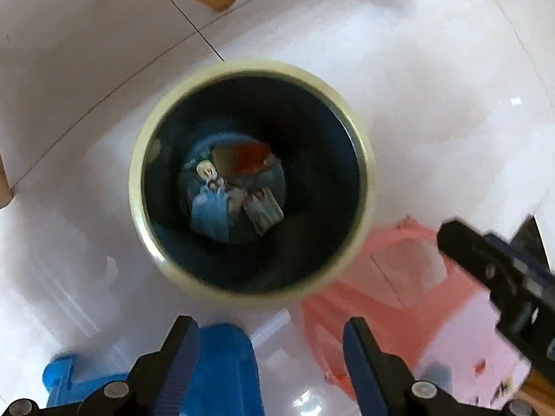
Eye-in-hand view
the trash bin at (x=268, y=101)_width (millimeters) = 251
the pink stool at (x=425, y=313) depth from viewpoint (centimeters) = 35.5
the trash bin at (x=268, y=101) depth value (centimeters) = 40.4
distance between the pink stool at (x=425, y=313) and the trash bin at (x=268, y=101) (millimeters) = 313
